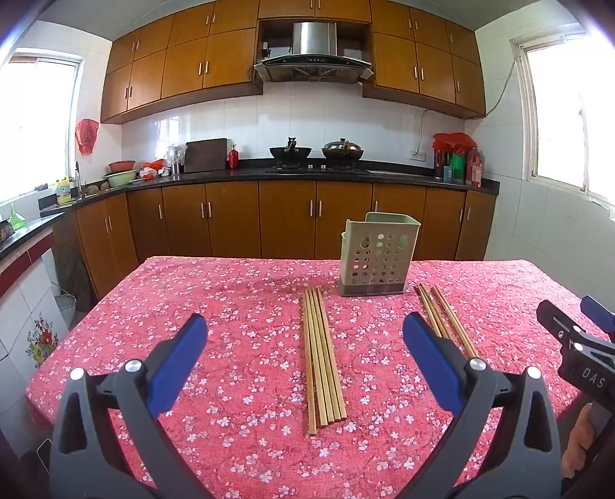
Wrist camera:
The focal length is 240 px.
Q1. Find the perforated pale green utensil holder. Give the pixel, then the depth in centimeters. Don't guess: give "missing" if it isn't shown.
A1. <379, 255>, 38.1 cm

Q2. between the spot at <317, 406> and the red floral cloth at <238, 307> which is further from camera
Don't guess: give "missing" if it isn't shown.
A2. red floral cloth at <238, 307>

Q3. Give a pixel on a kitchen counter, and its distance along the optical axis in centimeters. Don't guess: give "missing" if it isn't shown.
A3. <307, 175>, 142.5 cm

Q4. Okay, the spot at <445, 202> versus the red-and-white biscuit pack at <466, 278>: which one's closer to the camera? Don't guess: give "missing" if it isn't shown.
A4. missing

